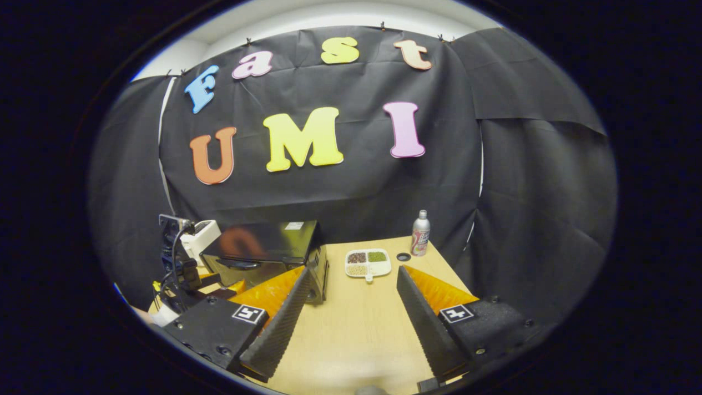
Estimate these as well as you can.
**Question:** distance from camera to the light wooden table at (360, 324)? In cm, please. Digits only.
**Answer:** 33.2

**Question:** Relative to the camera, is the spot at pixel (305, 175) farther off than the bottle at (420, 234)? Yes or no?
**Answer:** Yes

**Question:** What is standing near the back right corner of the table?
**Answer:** A bottle.

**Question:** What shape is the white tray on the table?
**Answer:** The white tray is roughly rectangular with rounded corners.

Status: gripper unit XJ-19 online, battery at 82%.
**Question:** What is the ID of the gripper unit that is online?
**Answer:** The gripper unit's ID is XJ-19.

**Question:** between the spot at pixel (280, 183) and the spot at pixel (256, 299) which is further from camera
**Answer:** spot at pixel (280, 183)

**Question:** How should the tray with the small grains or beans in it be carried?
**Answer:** Keep it level to avoid spilling.

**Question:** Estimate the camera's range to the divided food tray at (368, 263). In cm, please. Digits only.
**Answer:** 57.0

